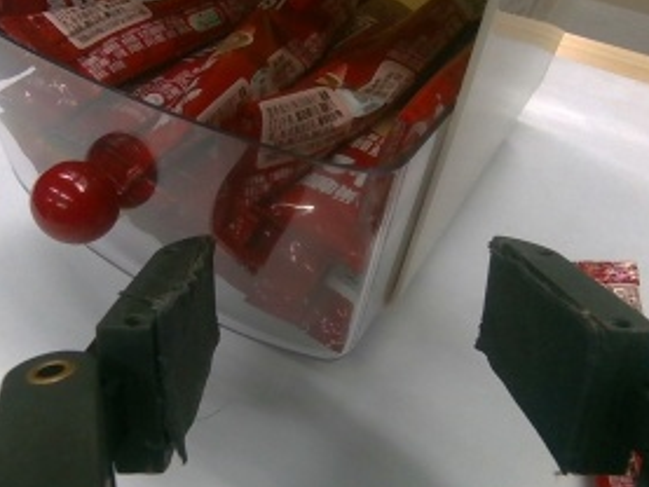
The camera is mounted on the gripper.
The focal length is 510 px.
Depth-wise, of pixel (333, 366) and pixel (586, 324), the nearer is pixel (586, 324).
The camera is separated from pixel (387, 422) by 14 cm.
The photo places pixel (579, 361) at a depth of 7 cm.
Pixel (497, 179) has a depth from the camera of 21 cm.
The distance from the camera to pixel (516, 167) is 22 cm.
